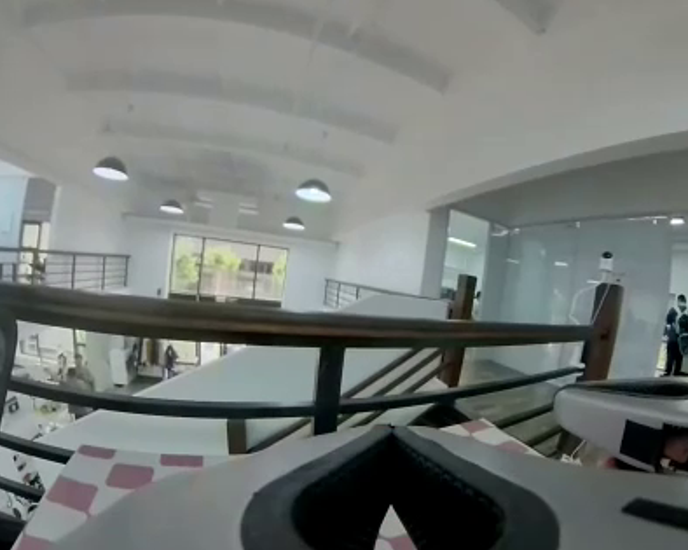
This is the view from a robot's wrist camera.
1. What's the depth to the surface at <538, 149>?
172 centimetres
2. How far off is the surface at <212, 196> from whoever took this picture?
559 centimetres
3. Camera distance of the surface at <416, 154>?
354 centimetres
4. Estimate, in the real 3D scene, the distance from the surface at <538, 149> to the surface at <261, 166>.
496 centimetres
